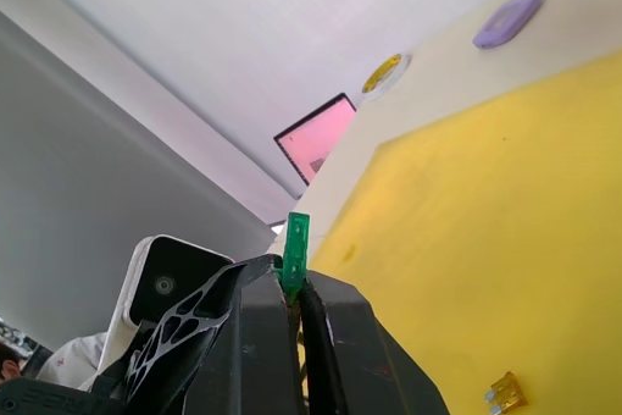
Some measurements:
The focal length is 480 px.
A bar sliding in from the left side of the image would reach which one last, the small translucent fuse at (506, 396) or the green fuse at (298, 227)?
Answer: the small translucent fuse
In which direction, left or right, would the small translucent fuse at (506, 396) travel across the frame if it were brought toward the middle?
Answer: left
